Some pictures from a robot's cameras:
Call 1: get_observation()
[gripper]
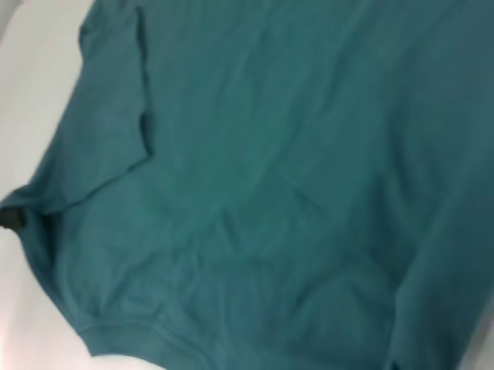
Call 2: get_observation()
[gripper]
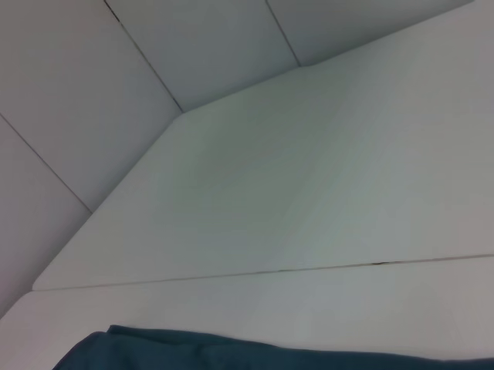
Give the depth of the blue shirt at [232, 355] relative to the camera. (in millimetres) about 453 mm
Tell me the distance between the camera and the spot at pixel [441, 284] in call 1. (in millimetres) about 219 mm
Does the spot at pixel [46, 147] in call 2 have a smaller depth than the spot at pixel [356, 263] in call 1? nope
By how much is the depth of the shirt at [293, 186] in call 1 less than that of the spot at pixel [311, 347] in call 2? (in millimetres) 117 mm
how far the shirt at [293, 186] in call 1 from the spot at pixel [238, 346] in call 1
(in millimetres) about 103 mm
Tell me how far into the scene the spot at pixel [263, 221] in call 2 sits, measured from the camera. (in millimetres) about 616 mm
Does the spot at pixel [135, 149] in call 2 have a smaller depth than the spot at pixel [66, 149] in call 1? nope
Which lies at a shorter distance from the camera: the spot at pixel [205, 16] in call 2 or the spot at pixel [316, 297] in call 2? the spot at pixel [316, 297] in call 2
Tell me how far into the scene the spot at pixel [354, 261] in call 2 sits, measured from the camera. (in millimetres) about 462 mm
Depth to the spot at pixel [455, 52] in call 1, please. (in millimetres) about 249 mm
